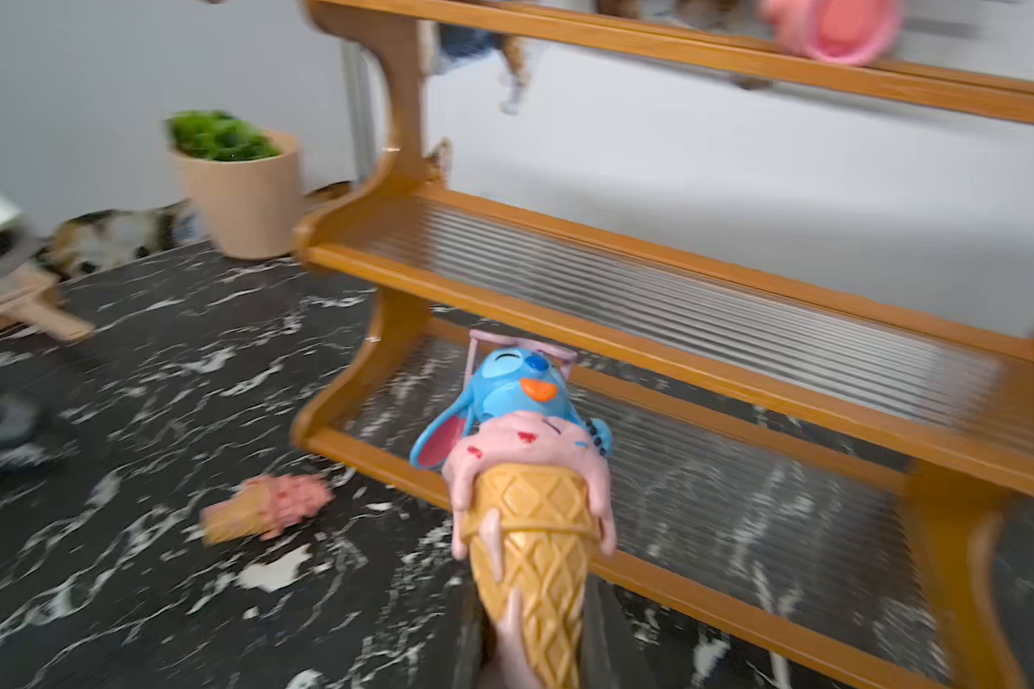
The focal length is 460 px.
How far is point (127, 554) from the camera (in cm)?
30.3
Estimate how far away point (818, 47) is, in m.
0.211
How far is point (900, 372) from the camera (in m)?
0.277
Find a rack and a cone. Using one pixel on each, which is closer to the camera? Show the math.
Rack: at (1009, 416), depth ≈ 25.4 cm
Cone: at (539, 496), depth ≈ 9.2 cm
Depths: 9.2 < 25.4
Closer: cone
